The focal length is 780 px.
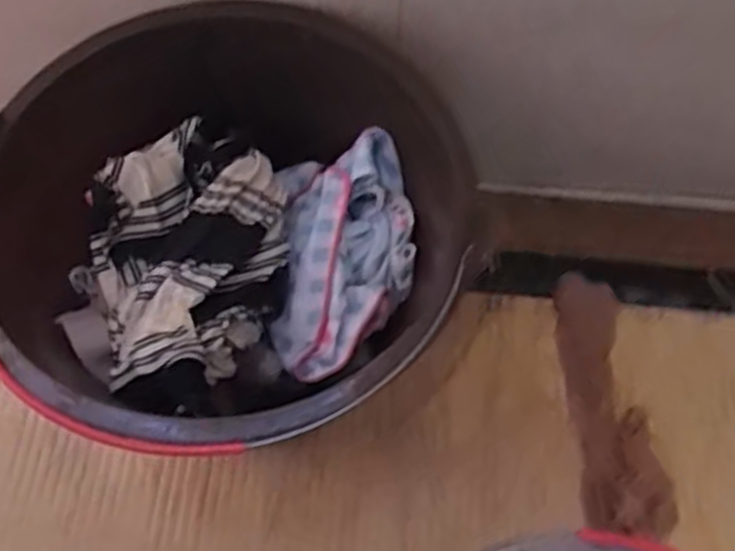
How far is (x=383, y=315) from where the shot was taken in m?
0.45

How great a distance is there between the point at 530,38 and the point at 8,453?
1.403 feet

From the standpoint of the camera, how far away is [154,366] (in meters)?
0.39

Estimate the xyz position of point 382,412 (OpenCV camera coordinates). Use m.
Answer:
(0.010, 0.093, 0.531)

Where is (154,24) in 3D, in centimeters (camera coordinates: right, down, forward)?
(-12.3, -14.6, 44.4)

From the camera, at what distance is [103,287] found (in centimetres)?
44.7

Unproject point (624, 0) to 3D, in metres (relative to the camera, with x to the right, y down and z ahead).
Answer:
(0.142, -0.152, 0.433)

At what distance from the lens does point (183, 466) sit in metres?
0.51

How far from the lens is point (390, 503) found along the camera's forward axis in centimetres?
50.9

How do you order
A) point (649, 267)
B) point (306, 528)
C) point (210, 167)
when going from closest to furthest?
point (210, 167) < point (306, 528) < point (649, 267)

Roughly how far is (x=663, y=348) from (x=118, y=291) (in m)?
0.36

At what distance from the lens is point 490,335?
1.819ft

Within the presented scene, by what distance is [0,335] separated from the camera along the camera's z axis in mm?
373

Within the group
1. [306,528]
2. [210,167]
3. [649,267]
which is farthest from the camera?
[649,267]

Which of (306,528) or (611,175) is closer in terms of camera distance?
(306,528)

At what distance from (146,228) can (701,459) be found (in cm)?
38.3

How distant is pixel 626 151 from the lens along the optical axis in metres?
0.57

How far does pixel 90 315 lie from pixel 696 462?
39.5 cm

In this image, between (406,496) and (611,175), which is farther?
(611,175)

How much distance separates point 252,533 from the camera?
0.50 m

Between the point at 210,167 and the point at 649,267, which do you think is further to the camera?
the point at 649,267

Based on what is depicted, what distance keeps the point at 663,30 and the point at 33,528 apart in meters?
0.50

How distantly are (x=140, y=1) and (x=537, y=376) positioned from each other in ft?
1.16
